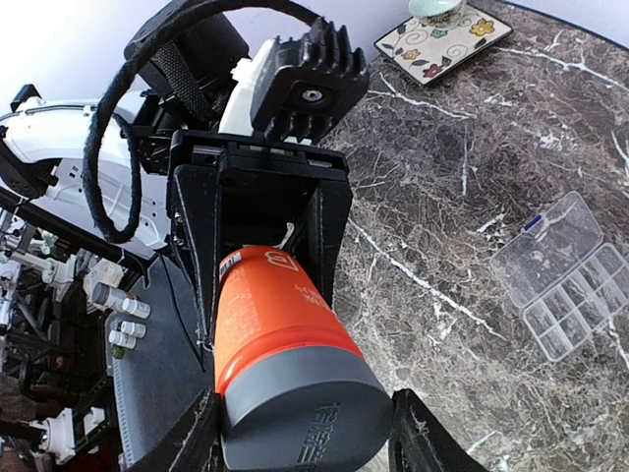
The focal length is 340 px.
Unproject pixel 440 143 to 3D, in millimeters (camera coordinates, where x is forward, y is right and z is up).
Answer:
(445, 195, 135)

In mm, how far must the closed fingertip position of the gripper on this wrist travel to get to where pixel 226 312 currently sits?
47

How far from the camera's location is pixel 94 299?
2.225ft

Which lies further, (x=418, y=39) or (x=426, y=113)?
(x=418, y=39)

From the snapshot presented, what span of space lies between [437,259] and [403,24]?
1.660 ft

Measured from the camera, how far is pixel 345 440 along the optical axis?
0.086 m

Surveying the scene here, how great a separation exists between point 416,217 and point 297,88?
0.345m

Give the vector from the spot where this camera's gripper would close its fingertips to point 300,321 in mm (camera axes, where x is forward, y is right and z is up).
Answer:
(9, -2, 26)

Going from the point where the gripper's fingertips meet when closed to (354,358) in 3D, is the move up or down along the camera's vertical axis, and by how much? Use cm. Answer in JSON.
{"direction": "up", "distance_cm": 1.7}

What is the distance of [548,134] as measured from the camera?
347 millimetres

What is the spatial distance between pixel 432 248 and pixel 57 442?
104.2cm

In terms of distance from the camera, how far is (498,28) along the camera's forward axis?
43.7cm

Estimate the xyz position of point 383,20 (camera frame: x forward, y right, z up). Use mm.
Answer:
(600, 167, 459)

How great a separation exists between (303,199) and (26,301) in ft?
12.429

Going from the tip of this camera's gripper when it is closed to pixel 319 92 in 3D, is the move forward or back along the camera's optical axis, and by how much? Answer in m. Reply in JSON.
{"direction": "forward", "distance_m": 0.022}

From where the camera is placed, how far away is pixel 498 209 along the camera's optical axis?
1.176 feet

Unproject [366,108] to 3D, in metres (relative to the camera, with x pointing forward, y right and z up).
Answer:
(0.564, 0.108, 0.228)

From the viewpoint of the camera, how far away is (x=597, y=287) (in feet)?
0.839

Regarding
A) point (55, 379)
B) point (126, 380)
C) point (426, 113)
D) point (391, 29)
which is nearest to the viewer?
point (426, 113)

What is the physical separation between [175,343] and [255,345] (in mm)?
586

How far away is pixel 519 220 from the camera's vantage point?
338 mm

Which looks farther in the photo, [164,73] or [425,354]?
[425,354]

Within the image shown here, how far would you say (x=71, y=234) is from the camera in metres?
0.629

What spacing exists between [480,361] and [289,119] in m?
0.314

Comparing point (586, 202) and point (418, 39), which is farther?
point (418, 39)

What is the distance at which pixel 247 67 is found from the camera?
5.32 inches

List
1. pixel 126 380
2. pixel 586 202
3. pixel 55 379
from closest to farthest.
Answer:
pixel 586 202, pixel 126 380, pixel 55 379
